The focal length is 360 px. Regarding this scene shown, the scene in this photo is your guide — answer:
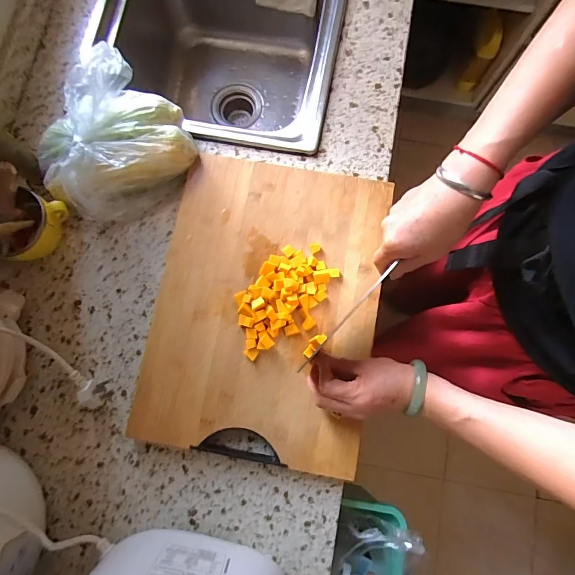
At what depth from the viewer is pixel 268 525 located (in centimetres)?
45.7

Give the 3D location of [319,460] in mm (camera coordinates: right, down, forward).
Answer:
(39, 214, 448)

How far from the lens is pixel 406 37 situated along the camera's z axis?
58.0cm

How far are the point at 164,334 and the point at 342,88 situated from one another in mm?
459

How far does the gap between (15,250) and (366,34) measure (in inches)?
24.53

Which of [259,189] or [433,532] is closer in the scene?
[259,189]

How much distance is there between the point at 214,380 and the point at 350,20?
1.969 feet

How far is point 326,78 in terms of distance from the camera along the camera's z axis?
568 mm

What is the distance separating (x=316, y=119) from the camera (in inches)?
21.73

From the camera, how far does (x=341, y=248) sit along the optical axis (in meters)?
0.50

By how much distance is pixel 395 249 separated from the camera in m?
0.36

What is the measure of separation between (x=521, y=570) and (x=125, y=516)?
4.173 feet

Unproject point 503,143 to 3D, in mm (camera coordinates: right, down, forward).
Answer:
(176, -117, 295)

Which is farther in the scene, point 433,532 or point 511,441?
point 433,532

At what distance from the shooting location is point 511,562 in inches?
43.96

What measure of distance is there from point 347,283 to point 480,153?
22.7 cm

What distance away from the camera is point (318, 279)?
48.1cm

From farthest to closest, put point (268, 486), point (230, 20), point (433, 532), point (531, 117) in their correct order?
point (433, 532) > point (230, 20) > point (268, 486) > point (531, 117)

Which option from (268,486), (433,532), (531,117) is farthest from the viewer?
(433,532)

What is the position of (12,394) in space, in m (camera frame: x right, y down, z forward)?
(-0.339, 0.133, 0.447)

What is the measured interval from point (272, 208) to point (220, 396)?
0.851 feet

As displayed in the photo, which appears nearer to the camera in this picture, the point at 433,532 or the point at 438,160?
the point at 433,532

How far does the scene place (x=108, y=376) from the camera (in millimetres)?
491
